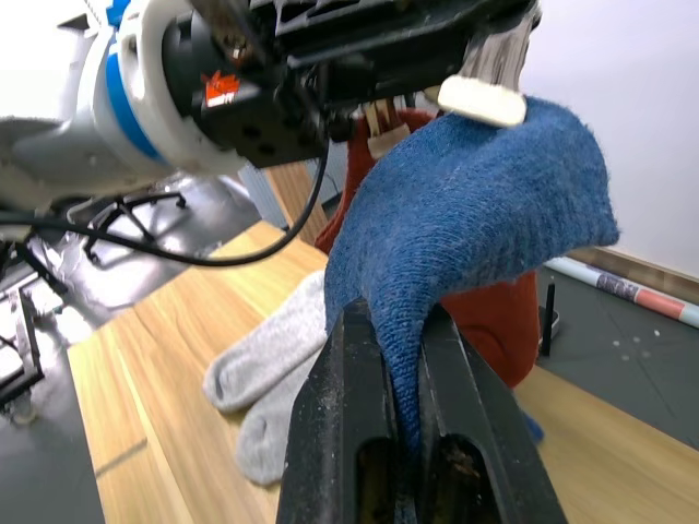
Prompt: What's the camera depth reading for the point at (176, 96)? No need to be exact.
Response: 15 cm

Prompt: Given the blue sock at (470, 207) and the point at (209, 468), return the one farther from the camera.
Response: the point at (209, 468)

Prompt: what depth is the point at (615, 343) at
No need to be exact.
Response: 100 cm

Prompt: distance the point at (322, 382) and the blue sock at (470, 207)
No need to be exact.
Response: 4 cm

